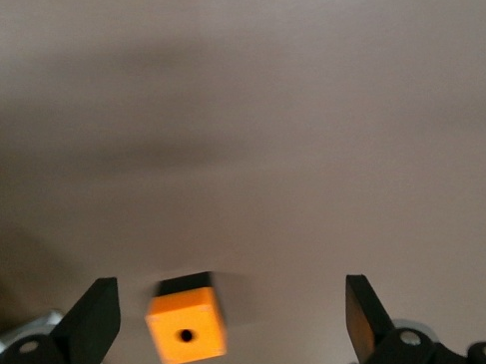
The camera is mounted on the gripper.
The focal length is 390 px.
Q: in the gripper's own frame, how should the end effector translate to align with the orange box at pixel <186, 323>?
left by 7.2 centimeters, down by 18.9 centimeters

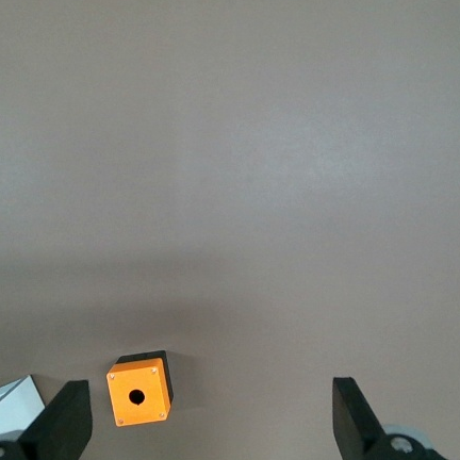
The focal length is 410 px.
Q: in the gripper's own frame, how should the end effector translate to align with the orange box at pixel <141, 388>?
left by 12.1 centimeters, down by 19.7 centimeters

